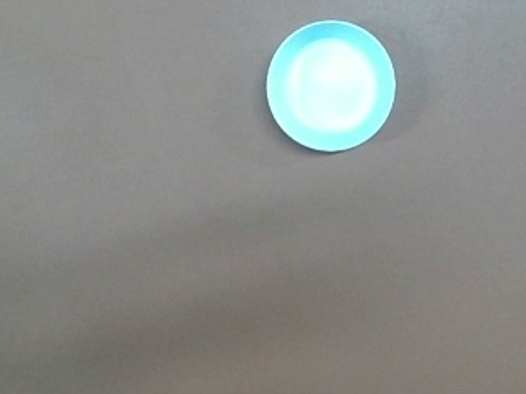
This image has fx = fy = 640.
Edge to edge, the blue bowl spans 12.1 centimetres.
